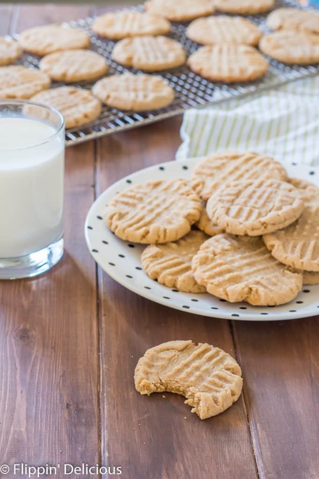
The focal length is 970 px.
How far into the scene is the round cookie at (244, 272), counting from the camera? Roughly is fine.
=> Approximately 60 cm
